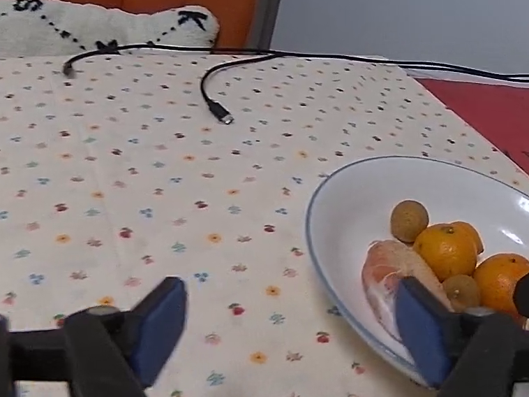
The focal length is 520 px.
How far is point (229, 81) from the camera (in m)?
0.50
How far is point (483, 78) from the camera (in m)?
0.72
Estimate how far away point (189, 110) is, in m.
0.43
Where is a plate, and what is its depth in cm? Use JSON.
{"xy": [354, 200], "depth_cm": 32.2}
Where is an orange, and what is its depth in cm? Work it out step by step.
Location: (446, 247)
Edge pixels: (429, 226), (467, 274)
Span in the image = √((467 - 429)² + (274 - 226)²) = 61 px
Actual span ≈ 3.6 cm
Depth = focal length · actual span / span in the image = 520 · 3.6 / 61 = 30.7 cm
